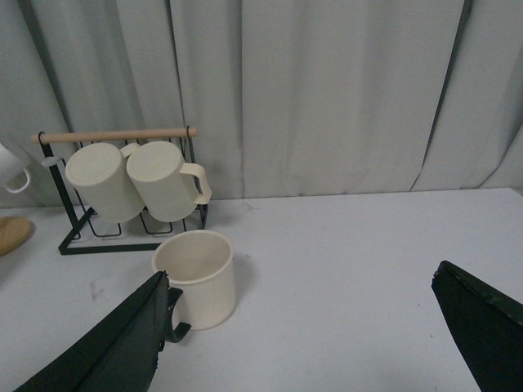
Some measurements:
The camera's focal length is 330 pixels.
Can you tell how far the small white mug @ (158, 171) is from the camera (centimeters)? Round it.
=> Looks like 42 centimeters.
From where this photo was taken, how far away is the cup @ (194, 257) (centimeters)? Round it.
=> Depth: 44 centimeters.
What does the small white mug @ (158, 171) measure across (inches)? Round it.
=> Around 3 inches, I'd say.
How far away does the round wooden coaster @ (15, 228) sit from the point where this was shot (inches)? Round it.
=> I'd estimate 22 inches.
